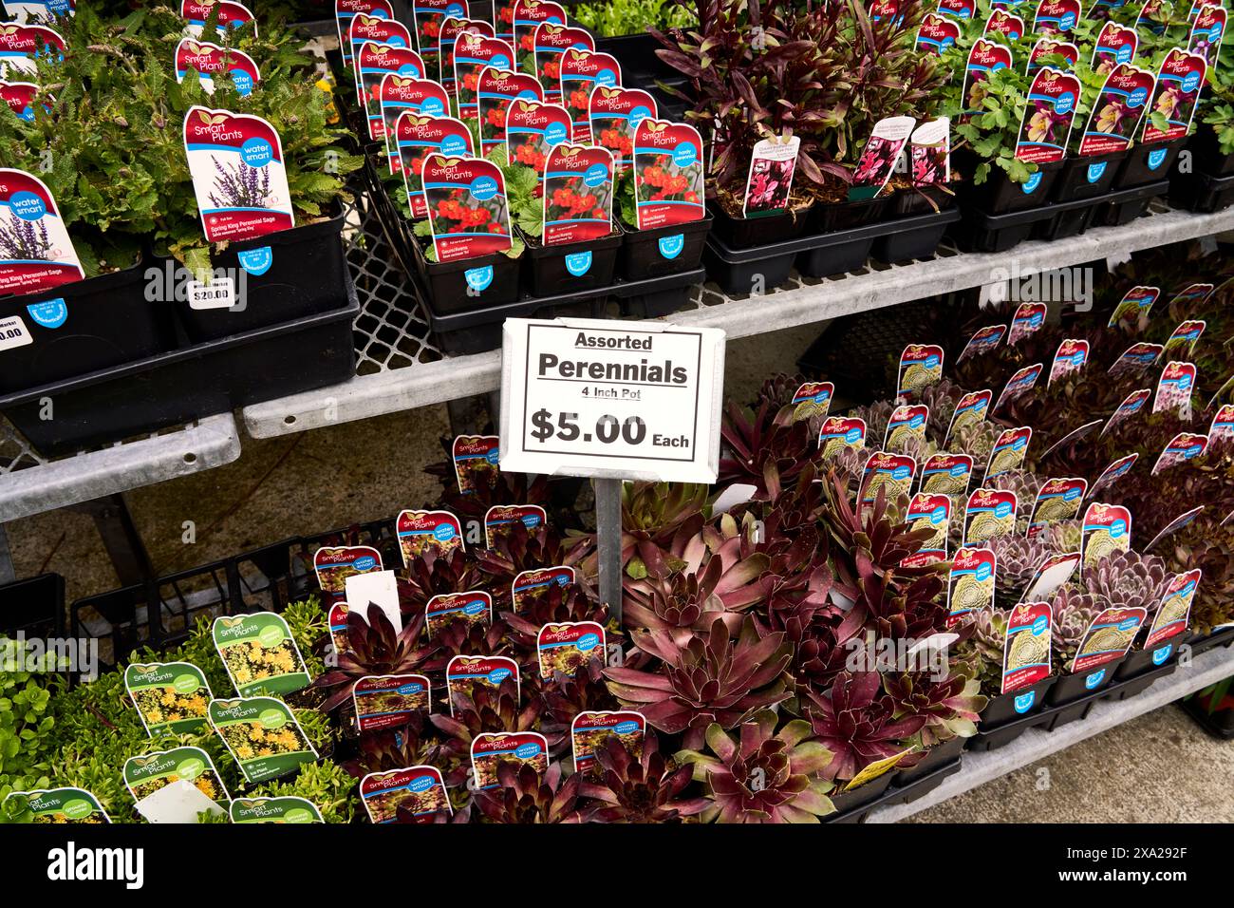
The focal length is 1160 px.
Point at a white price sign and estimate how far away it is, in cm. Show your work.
Pixel: (612, 398)
Opposite edges: (501, 393), (719, 406)
Size in the image = sqrt((719 - 501)^2 + (406 - 393)^2) = 218 px
Physical size: about 17.8 cm
Depth = focal length * physical size / size in the image = 1160 * 17.8 / 218 = 94.7 cm
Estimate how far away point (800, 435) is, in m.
1.29
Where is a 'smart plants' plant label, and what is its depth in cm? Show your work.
Pixel: (237, 175)
Opposite edges: (209, 107), (260, 235)
Size in the image = sqrt((260 - 209)^2 + (235 - 107)^2) = 138 px
Physical size: about 10.6 cm
Depth = focal length * physical size / size in the image = 1160 * 10.6 / 138 = 89.1 cm
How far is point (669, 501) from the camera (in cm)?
122.6
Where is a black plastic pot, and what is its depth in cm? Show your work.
Pixel: (276, 280)
Opposite edges: (185, 323), (341, 249)
Size in the image = sqrt((341 - 185)^2 + (323 - 249)^2) = 173 px
Physical size: about 14.2 cm
Depth = focal length * physical size / size in the image = 1160 * 14.2 / 173 = 95.2 cm
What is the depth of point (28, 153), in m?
0.91
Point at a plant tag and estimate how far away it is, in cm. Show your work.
Pixel: (667, 175)
Opposite edges: (665, 120), (670, 224)
Size in the image = sqrt((670 - 665)^2 + (224 - 120)^2) = 104 px
Physical size: about 9.2 cm
Depth = focal length * physical size / size in the image = 1160 * 9.2 / 104 = 102.6 cm
